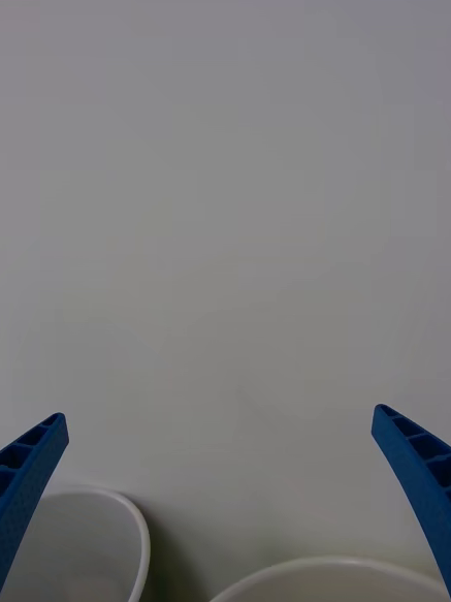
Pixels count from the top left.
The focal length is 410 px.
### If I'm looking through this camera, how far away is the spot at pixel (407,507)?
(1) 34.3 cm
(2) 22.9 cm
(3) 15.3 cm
2

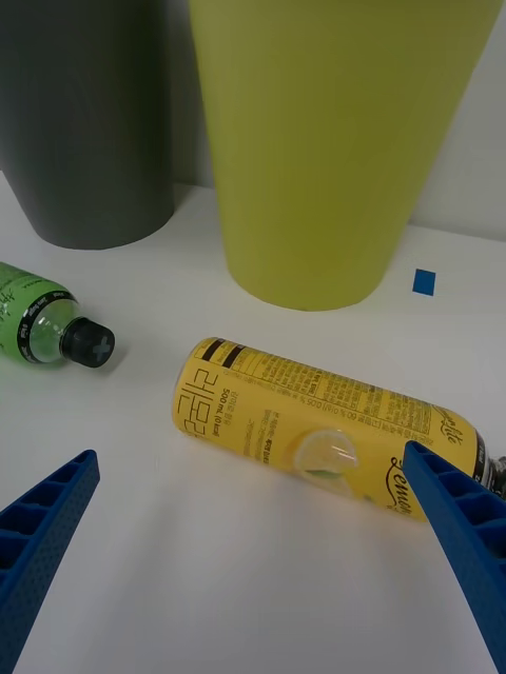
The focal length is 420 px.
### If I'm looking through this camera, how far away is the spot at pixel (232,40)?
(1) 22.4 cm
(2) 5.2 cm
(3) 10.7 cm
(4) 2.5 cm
1

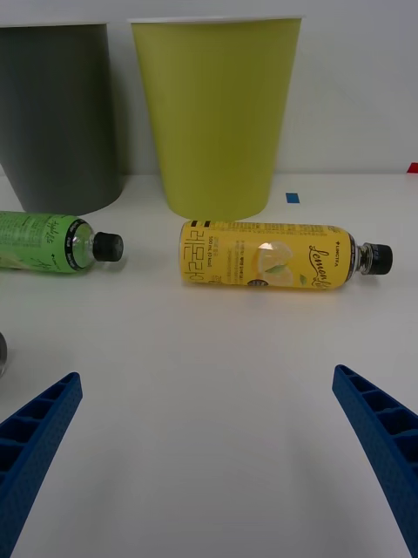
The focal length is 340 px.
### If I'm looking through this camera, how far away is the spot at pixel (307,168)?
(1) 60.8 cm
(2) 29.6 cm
1

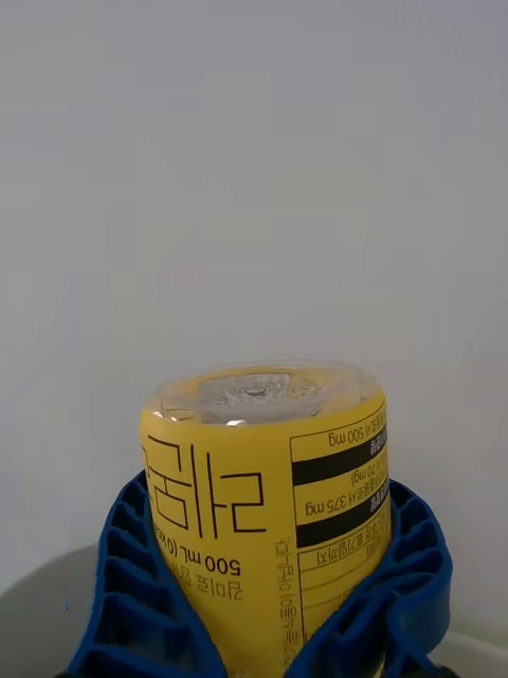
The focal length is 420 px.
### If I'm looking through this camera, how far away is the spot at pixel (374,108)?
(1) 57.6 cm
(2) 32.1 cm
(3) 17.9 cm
3

